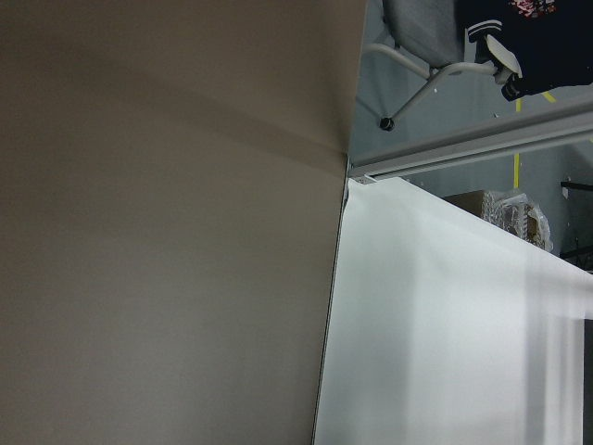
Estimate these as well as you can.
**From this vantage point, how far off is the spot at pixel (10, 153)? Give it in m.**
0.323 meters

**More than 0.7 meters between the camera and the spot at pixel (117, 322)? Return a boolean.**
false

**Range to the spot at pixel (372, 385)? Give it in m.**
0.552 meters

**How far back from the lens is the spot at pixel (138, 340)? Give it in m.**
0.369 meters

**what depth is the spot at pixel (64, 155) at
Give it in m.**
0.345 meters

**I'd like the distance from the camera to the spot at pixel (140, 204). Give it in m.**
0.380 meters

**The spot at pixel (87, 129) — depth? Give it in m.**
0.358 meters

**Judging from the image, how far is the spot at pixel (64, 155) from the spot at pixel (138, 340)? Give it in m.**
0.166 meters

